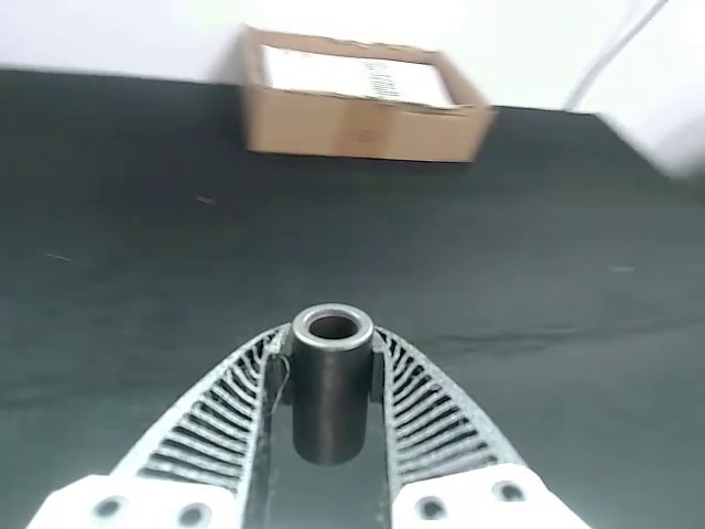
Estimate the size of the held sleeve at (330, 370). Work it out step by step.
True span ≈ 4.3 cm
Edges: (330, 303), (330, 464)
Span in pixels = 464 − 303 = 161 px
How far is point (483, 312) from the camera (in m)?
0.376
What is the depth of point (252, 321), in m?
0.325
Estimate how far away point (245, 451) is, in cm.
8.8
